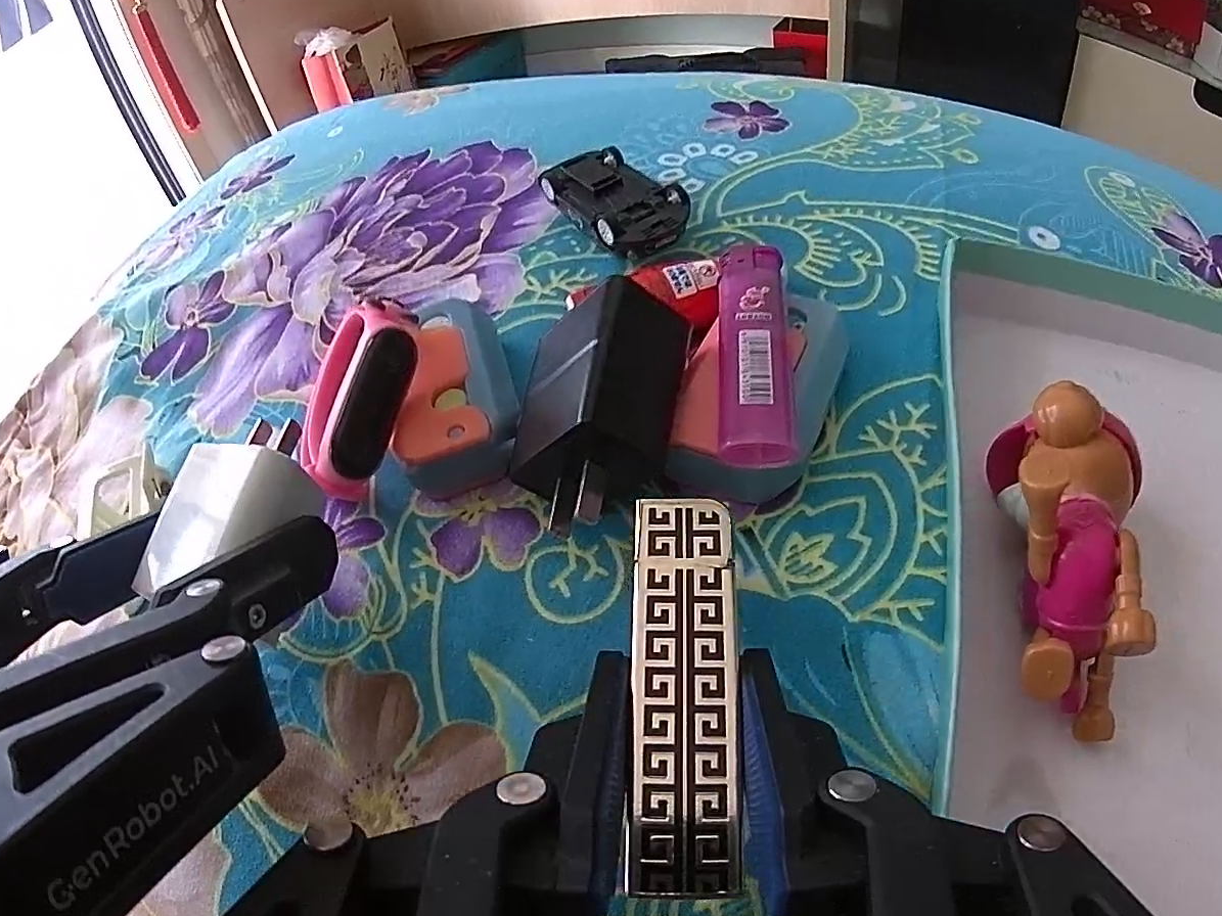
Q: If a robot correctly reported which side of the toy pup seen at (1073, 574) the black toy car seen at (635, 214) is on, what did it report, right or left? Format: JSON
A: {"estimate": "left"}
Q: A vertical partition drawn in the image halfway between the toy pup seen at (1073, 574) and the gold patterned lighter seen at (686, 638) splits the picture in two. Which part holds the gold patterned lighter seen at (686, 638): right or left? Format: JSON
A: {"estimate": "left"}
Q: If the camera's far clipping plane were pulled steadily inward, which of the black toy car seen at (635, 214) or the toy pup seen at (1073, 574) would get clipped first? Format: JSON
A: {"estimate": "the black toy car"}
